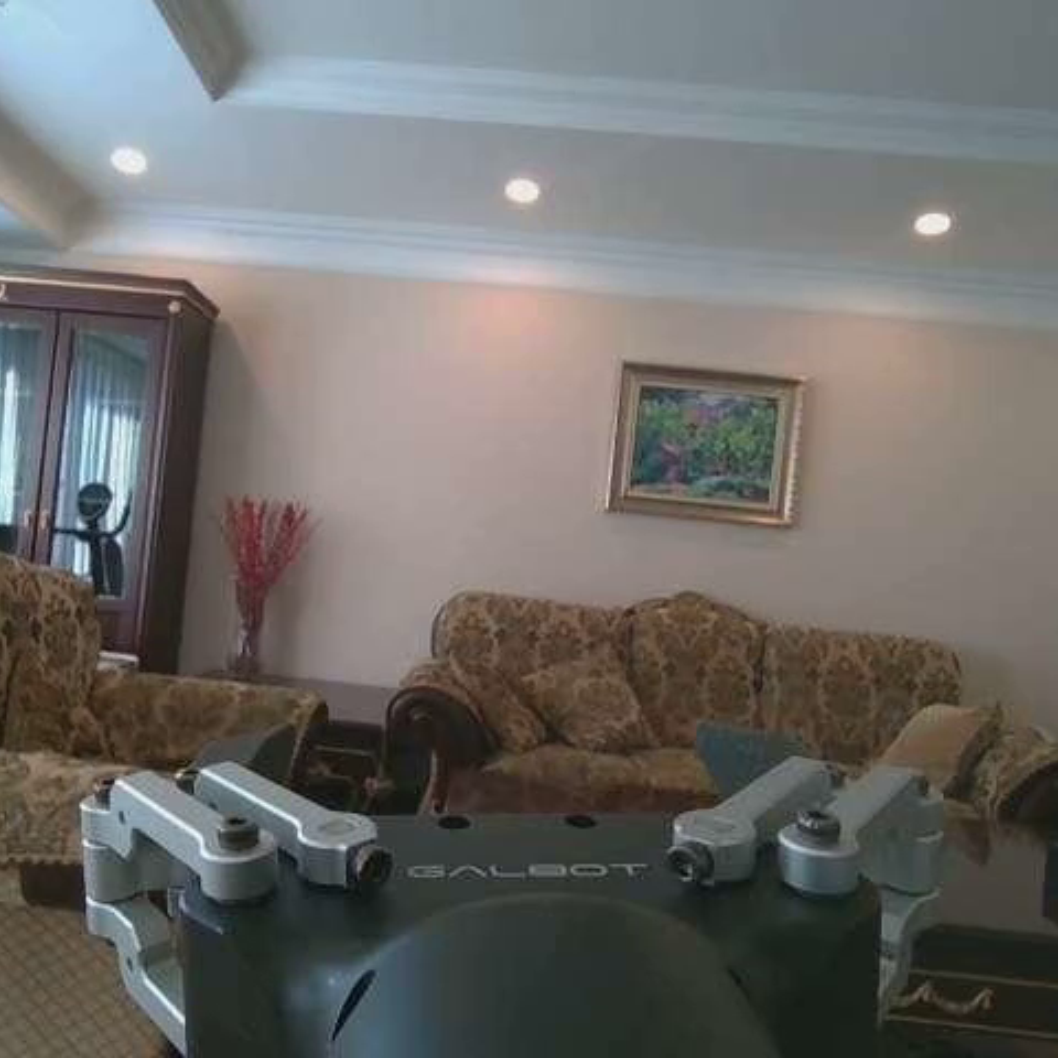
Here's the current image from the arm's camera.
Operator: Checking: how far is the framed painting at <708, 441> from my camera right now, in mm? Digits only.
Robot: 3741
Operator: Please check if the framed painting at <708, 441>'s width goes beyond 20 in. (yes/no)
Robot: Yes
